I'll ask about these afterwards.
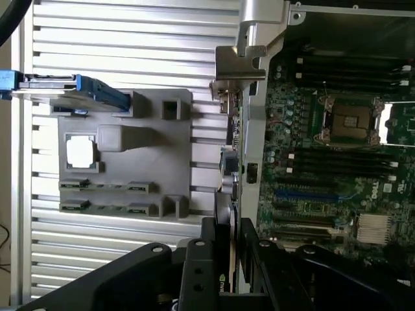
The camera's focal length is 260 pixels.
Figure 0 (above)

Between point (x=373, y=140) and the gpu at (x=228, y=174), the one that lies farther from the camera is point (x=373, y=140).
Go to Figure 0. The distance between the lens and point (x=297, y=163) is 37.9 cm.
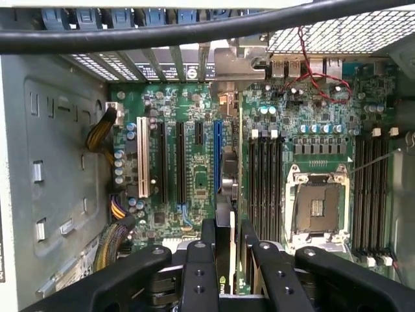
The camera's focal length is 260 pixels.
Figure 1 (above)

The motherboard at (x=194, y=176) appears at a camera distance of 28.6 cm.
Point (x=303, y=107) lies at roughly 28.5 cm from the camera.
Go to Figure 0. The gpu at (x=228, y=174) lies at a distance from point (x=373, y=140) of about 31.3 cm.
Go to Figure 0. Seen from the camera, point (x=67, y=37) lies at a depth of 40.8 cm.
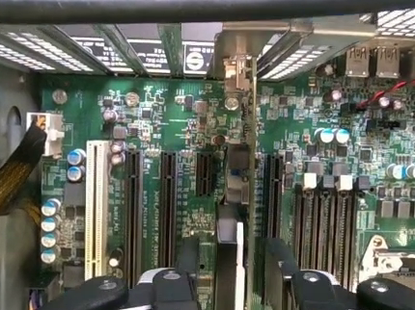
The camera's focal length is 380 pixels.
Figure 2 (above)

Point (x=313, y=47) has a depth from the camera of 13.1 cm.
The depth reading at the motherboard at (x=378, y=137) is 22.9 cm.
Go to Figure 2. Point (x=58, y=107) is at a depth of 21.9 cm.
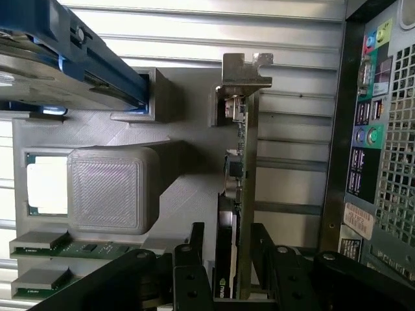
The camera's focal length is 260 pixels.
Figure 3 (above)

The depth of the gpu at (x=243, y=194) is 14.3 cm.
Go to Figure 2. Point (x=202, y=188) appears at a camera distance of 21.9 cm.
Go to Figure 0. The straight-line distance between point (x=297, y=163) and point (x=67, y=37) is 41.3 cm.
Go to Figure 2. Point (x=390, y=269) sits 22.9 cm from the camera.
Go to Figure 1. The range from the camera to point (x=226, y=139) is 28.4 cm.
